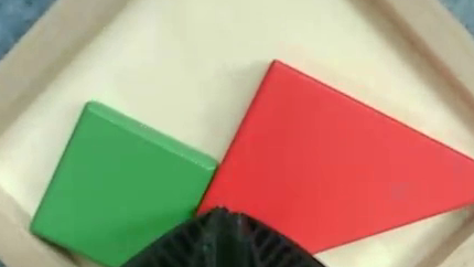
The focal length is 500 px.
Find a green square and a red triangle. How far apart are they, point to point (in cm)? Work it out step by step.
Green square: pixel (124, 201), depth: about 12.3 cm
Red triangle: pixel (338, 168), depth: about 12.2 cm
Difference across the image: about 5.4 cm
Depth difference = 12.3 - 12.2 = 0.1 cm
Straight-line distance = sqrt(difference across the image^2 + depth difference^2) = sqrt(5.4^2 + 0.1^2) = 5.4 cm
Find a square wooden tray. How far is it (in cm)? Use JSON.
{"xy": [97, 9], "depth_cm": 11.9}
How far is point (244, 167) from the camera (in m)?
0.123
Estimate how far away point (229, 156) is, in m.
0.123
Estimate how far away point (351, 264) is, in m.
0.133
